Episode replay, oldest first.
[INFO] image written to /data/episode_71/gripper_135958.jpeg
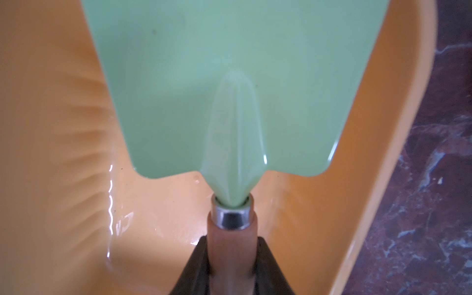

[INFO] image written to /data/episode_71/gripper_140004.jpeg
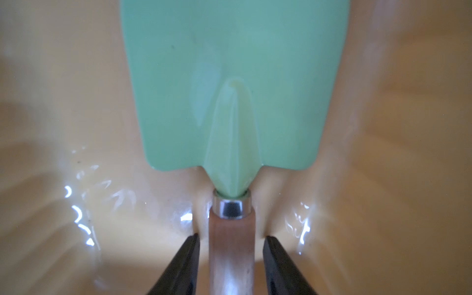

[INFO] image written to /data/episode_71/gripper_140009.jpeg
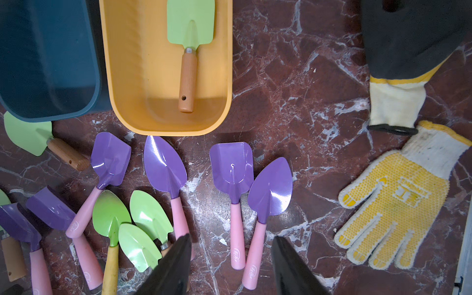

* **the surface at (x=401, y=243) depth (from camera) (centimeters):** 27.3
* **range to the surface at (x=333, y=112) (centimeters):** 26.1
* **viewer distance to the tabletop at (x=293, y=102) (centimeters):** 26.5
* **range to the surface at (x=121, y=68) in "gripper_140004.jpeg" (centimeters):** 6.3
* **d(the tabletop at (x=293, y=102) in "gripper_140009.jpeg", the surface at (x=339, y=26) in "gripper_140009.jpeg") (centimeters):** 11.7
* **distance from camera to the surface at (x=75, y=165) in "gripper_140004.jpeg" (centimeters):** 7.8
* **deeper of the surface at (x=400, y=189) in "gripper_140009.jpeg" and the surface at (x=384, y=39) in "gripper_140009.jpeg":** surface at (x=400, y=189) in "gripper_140009.jpeg"
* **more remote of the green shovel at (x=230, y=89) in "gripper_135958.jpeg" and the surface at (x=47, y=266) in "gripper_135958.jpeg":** surface at (x=47, y=266) in "gripper_135958.jpeg"
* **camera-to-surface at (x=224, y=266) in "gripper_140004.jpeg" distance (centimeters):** 7.6
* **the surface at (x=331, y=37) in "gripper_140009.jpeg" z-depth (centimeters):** 24.6
